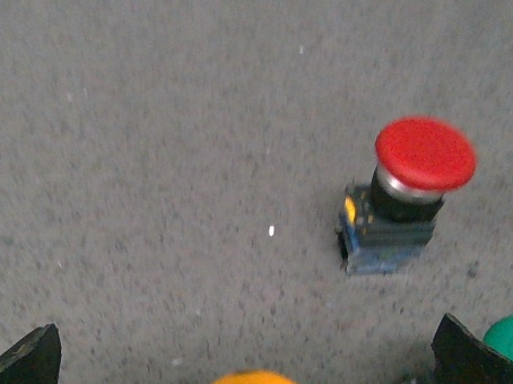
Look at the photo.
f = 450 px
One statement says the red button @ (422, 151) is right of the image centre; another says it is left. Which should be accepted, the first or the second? the first
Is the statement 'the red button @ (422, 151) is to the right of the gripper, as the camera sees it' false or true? true
